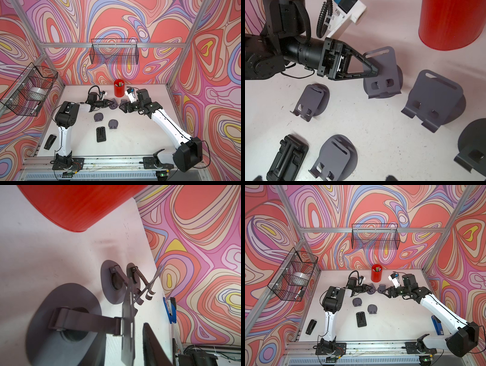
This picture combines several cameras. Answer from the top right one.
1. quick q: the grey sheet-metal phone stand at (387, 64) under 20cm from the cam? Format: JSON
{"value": false}
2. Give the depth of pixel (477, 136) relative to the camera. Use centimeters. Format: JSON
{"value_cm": 25.4}
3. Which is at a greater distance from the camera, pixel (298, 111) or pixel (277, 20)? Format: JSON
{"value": "pixel (298, 111)"}
